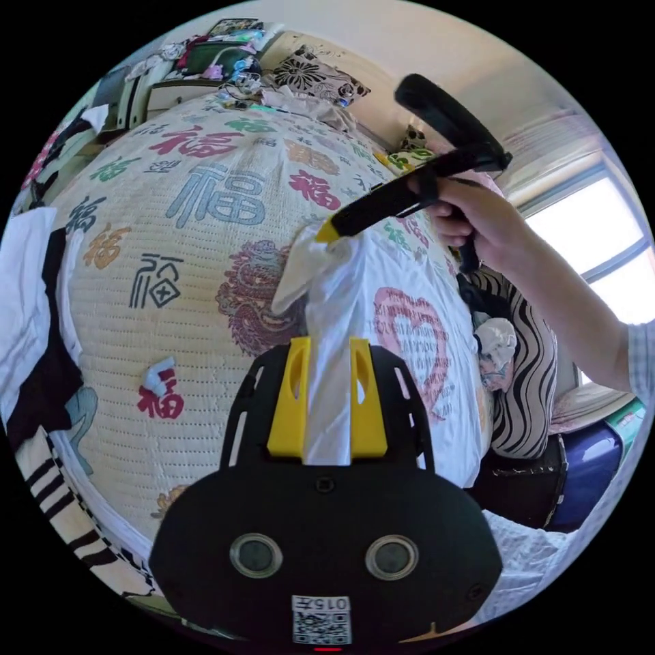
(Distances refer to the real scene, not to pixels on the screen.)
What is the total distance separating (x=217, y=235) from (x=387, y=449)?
0.980ft

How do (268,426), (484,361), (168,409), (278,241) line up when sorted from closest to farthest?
(268,426), (168,409), (278,241), (484,361)

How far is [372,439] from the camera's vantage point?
0.063 metres

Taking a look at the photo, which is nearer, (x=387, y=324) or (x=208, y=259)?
(x=208, y=259)

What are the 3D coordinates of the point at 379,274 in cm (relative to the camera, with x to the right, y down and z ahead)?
(9.9, -12.3, 37.9)

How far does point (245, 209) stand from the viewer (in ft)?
0.841

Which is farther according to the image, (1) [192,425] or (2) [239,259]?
(2) [239,259]

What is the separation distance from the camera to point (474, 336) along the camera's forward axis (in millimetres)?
692

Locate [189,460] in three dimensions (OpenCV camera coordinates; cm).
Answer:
(-14.4, 12.8, 13.7)

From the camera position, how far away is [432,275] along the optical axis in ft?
1.809

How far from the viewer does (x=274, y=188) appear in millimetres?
303

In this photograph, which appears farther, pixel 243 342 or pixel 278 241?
pixel 278 241

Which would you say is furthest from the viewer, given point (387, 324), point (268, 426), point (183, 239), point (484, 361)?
point (484, 361)

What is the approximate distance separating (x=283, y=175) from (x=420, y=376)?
51.5cm

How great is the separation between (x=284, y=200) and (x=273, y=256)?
14.9 centimetres

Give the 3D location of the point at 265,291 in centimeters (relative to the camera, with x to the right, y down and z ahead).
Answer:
(-8.5, -5.5, 23.7)

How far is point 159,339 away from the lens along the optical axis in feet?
0.501

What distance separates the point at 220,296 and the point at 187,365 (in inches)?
3.46

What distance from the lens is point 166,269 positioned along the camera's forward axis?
0.169 meters

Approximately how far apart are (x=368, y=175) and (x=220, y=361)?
845 millimetres

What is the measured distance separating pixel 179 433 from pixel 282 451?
0.552 ft

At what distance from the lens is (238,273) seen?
22.3cm

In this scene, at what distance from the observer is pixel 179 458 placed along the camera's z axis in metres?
0.132
